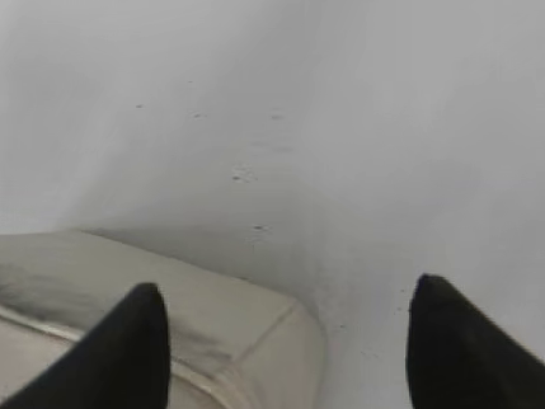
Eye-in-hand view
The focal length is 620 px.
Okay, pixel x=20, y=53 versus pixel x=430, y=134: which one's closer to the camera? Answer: pixel x=430, y=134
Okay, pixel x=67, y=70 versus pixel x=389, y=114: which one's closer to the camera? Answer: pixel x=389, y=114
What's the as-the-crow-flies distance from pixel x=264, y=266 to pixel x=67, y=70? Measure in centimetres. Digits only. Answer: 15.0
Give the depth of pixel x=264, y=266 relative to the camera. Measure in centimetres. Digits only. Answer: 31.1
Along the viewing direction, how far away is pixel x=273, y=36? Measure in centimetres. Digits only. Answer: 31.0
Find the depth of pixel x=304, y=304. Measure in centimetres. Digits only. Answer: 30.6
